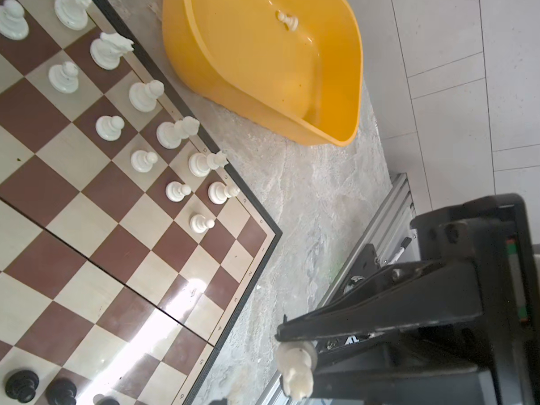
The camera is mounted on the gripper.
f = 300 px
Give me the depth of the white plastic rook seen at x=296, y=369. 11 cm.
